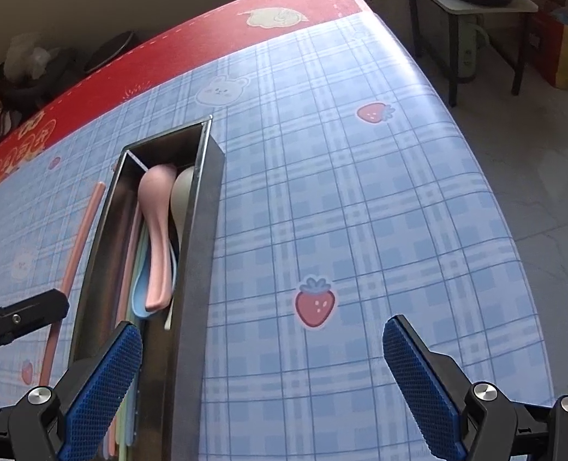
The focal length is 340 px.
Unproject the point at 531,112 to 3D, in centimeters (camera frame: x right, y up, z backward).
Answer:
(97.7, 46.2, -100.0)

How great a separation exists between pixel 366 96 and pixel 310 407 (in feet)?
0.787

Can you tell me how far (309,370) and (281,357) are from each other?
1.9cm

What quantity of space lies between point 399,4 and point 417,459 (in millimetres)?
1488

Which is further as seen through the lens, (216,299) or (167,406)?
(216,299)

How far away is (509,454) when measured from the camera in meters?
0.048

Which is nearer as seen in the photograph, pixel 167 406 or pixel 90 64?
pixel 167 406

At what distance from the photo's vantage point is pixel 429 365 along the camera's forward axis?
83 millimetres

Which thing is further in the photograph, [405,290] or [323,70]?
[323,70]

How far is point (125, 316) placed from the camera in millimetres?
229

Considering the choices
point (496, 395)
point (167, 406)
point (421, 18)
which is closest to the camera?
point (496, 395)

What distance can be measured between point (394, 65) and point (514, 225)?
33.10 inches

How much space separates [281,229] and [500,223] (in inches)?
5.80

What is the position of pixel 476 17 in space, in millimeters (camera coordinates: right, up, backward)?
(736, 796, -924)

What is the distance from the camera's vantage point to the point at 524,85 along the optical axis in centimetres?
106.1

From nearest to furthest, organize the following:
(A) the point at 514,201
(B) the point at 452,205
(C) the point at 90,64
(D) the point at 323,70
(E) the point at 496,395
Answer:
(E) the point at 496,395 → (B) the point at 452,205 → (D) the point at 323,70 → (A) the point at 514,201 → (C) the point at 90,64

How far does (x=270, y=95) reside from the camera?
1.011 feet

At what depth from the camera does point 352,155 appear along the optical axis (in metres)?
0.243

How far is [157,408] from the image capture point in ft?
0.634

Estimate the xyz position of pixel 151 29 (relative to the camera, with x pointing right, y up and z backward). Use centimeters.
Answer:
(-50.7, 80.6, -109.5)

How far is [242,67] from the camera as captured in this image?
354 mm

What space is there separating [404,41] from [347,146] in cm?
137.2

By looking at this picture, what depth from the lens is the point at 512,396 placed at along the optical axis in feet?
0.434
